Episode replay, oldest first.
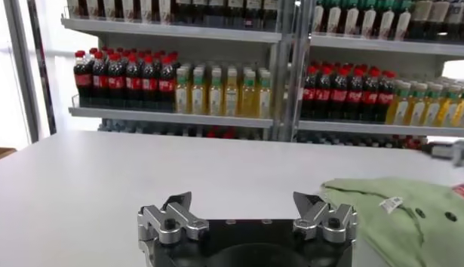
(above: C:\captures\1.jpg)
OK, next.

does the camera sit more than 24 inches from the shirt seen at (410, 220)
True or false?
False.
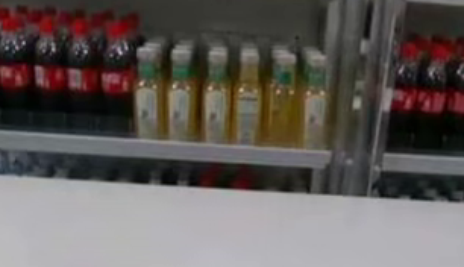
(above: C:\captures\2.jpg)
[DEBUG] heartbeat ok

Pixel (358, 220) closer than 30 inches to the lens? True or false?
True.
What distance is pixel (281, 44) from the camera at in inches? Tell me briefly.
From the lens, pixel (281, 44) is about 48.4 inches away.
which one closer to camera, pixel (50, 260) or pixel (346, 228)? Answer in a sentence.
Between pixel (50, 260) and pixel (346, 228), the one that comes first in depth is pixel (50, 260).
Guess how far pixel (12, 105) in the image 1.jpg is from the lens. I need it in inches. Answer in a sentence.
In camera coordinates, pixel (12, 105) in the image 1.jpg has a depth of 69.1 inches.
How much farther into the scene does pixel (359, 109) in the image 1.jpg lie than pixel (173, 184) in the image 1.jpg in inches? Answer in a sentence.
The extra depth of pixel (359, 109) in the image 1.jpg over pixel (173, 184) in the image 1.jpg is 28.1 inches.
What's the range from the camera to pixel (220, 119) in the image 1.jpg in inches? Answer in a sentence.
The estimated depth of pixel (220, 119) in the image 1.jpg from the camera is 42.9 inches.
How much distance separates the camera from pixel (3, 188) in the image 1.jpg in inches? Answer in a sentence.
Pixel (3, 188) in the image 1.jpg is at a depth of 14.5 inches.
